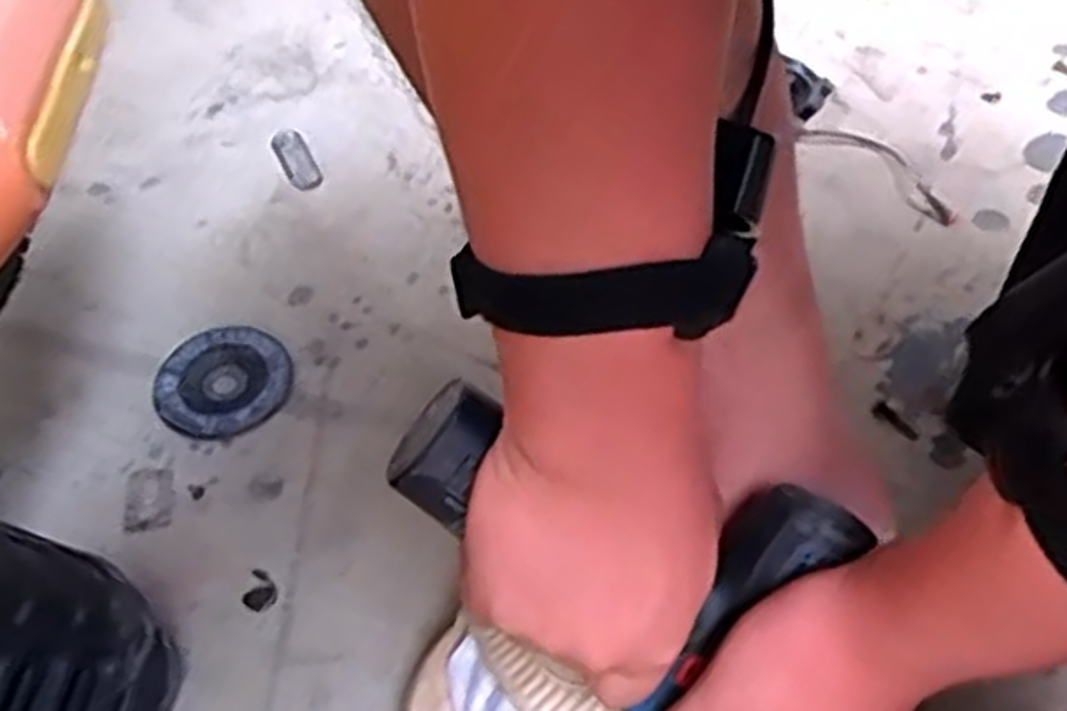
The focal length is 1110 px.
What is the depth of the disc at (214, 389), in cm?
72.0
